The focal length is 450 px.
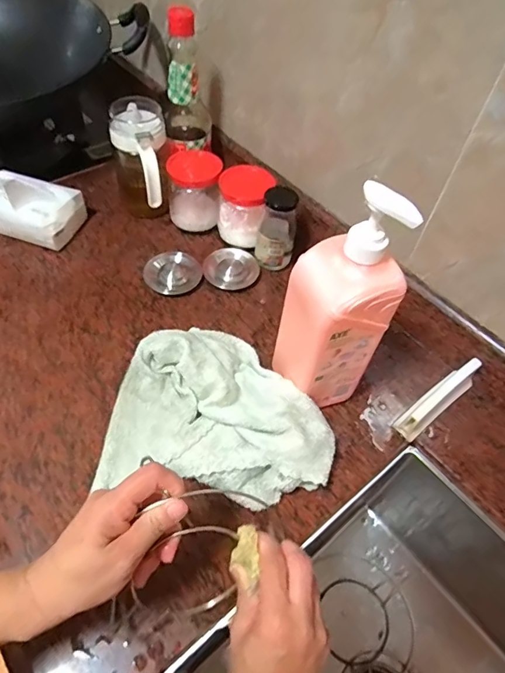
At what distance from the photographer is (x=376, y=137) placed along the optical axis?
21.71 inches

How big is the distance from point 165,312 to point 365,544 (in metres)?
0.458

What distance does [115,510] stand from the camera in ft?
1.031

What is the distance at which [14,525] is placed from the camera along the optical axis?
45.3 cm

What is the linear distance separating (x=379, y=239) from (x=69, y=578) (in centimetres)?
34.5

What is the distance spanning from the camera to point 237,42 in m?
0.654

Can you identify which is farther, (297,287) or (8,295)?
(8,295)

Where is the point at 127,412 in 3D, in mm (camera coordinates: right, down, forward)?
(-148, 90, 528)

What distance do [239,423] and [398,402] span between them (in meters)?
0.213

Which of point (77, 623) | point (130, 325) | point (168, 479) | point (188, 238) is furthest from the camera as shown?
point (188, 238)

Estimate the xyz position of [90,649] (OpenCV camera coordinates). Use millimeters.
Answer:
(-143, 278, 394)

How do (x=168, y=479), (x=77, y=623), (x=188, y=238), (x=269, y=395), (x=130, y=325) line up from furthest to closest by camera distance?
(x=188, y=238) > (x=130, y=325) > (x=269, y=395) > (x=77, y=623) > (x=168, y=479)

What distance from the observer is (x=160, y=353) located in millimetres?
528

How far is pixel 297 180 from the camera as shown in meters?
0.705

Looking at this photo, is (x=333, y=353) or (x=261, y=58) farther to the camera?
(x=261, y=58)

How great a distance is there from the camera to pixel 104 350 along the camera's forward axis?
0.587m

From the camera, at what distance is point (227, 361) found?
55.1 cm

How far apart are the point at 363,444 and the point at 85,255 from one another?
496mm

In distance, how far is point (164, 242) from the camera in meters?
0.718

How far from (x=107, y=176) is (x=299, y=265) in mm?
538

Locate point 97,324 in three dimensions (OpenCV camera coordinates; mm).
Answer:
(-212, -16, 612)

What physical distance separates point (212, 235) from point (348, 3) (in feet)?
1.183

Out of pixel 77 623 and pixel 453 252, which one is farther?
pixel 453 252
